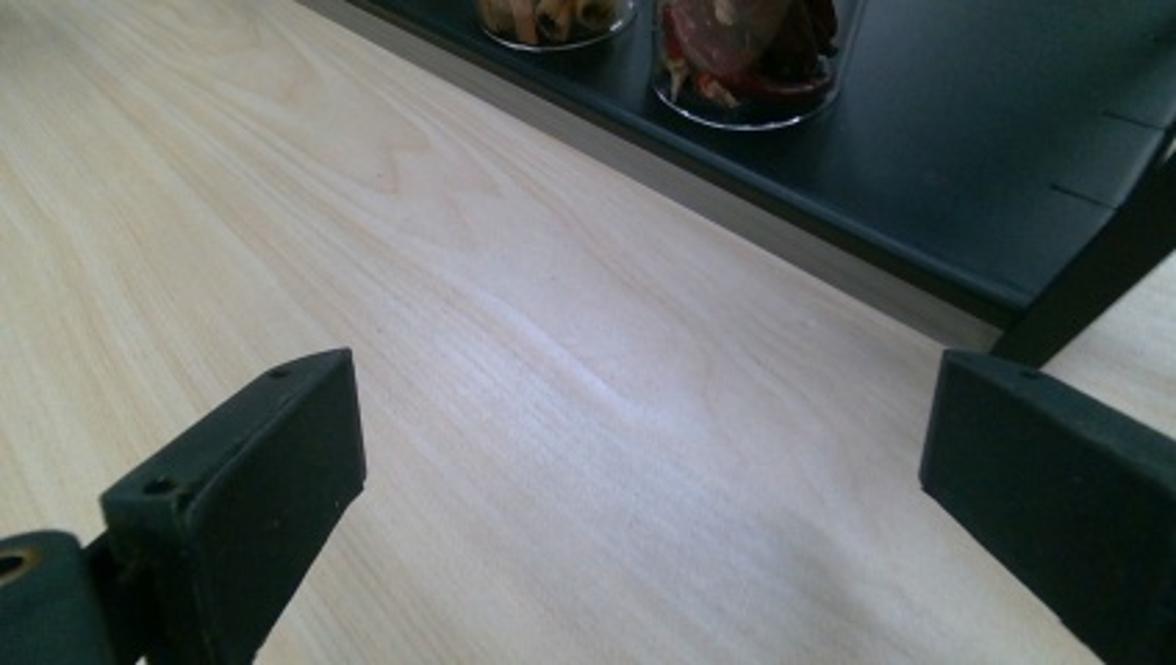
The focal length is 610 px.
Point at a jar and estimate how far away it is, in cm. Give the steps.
Pixel: (750, 54)
Edges: (655, 65), (841, 65)
Size in the image = 841 - 655 = 186 px
Real size ≈ 5.6 cm
Distance from the camera = focal length · real size / size in the image = 610 · 5.6 / 186 = 18.4 cm
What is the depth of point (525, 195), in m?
0.199
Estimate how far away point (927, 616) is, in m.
0.121
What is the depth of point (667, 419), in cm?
15.1
